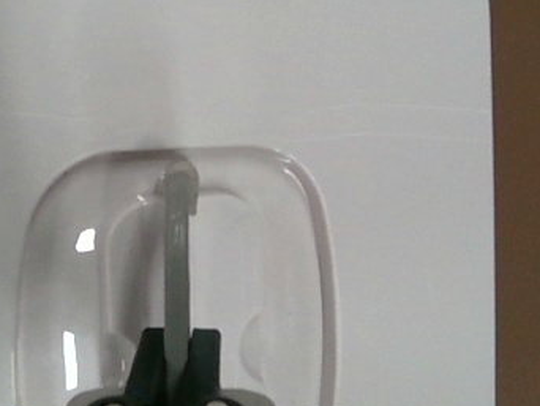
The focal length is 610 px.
Question: What's the spatial distance between the thin upright handle located at (179,228) and pixel (138,67)? Tell me briefly.
Answer: 49 millimetres or so.

Question: Find the depth of the thin upright handle located at (179,228). Answer in a sentence.
Answer: It's roughly 165 millimetres from the lens.

Question: I want the one farther from the camera, pixel (509,56) or pixel (300,310). Answer in a sentence.
Answer: The more distant is pixel (509,56).

Question: Is the separation between pixel (138,67) and the camera under 400 millimetres?
Answer: yes

